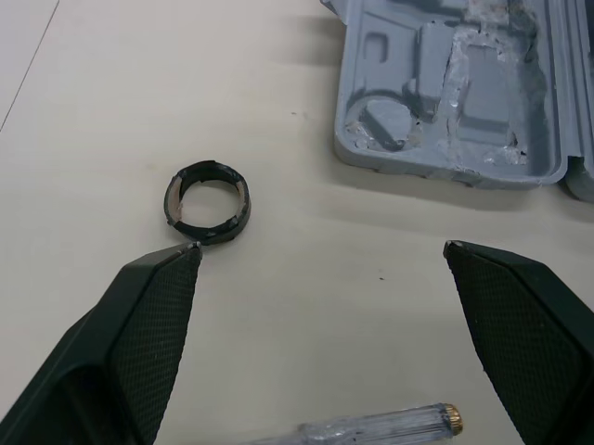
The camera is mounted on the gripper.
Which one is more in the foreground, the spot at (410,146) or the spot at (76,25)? The spot at (410,146).
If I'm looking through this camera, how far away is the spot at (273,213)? About 19.2 centimeters.
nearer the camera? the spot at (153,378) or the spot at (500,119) The spot at (153,378).
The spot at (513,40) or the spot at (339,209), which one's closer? The spot at (339,209).
